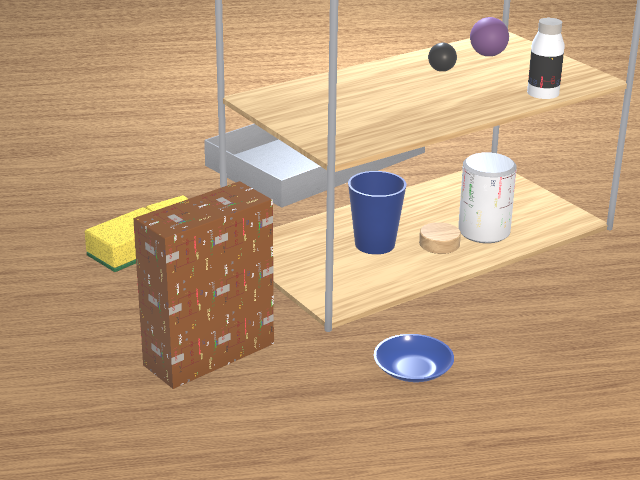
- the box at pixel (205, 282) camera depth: 1.44 metres
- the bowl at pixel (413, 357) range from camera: 1.52 metres
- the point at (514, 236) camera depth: 1.79 metres
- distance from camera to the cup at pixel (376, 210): 1.70 metres
